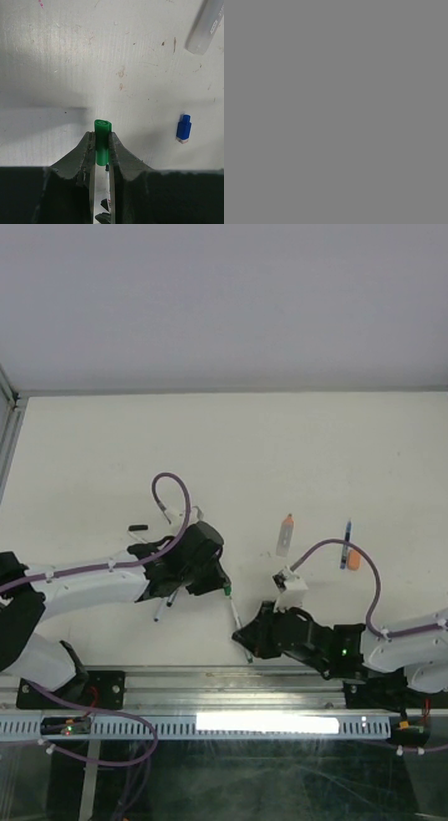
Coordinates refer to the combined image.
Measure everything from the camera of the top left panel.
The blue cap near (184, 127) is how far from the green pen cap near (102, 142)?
14.3 centimetres.

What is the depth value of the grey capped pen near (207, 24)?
18.8 centimetres.

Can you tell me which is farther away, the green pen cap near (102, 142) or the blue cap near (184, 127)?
The blue cap.

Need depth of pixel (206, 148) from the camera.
31.9 centimetres.

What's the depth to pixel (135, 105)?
19.4 centimetres.

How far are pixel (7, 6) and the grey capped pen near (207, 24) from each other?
18.0 centimetres.

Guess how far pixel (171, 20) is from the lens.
17.7 centimetres.

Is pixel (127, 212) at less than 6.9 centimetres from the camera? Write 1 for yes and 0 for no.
1

